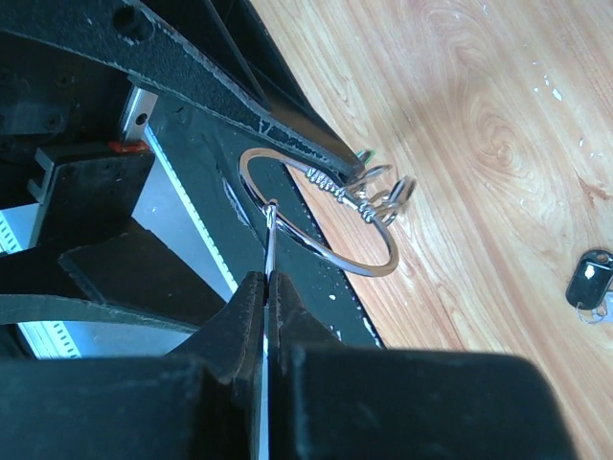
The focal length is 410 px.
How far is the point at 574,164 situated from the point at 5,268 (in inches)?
13.88

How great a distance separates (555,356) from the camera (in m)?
0.35

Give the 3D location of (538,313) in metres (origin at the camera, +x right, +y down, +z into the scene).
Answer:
(0.186, 0.067, 0.349)

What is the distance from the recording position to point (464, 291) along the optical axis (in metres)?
0.37

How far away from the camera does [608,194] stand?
0.31 metres

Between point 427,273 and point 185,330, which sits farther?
point 427,273

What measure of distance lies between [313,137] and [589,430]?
37.9 cm

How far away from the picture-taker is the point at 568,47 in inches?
11.57

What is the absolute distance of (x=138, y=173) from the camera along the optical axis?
0.18 m

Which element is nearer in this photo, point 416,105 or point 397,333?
point 416,105

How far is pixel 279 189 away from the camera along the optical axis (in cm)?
40.6

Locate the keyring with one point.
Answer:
[340, 195]

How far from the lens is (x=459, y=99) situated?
1.073 ft

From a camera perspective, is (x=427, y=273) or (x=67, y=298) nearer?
(x=67, y=298)

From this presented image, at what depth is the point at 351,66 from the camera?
350 millimetres

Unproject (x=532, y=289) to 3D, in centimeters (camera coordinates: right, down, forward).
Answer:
(17.9, 4.8, 34.6)

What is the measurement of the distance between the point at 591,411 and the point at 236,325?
1.254 feet

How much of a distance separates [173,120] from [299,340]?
0.40m
